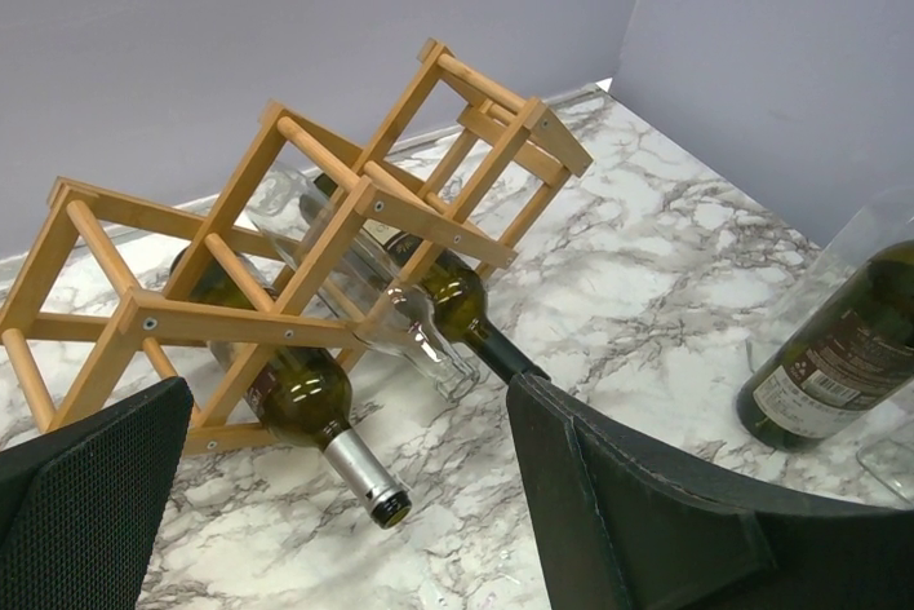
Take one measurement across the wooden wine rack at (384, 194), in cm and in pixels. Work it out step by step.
Physical size ≈ 45.7 cm
Edges: (14, 367), (586, 153)
Apparent size = √((586 - 14)² + (367 - 153)²) = 611 px
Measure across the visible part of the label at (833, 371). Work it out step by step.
Physical size ≈ 6.5 cm
Edges: (811, 345), (865, 411)
Apparent size = √((865 - 811)² + (411 - 345)²) = 85 px
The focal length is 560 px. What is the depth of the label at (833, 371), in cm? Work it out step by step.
Depth = focal length · physical size / apparent size = 560 · 6.5 / 85 = 42.8 cm
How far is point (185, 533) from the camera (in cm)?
44.6
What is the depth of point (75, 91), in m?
0.549
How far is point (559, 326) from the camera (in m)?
0.575
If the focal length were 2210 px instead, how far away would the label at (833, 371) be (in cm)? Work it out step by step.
Depth = focal length · physical size / apparent size = 2210 · 6.5 / 85 = 169.0 cm
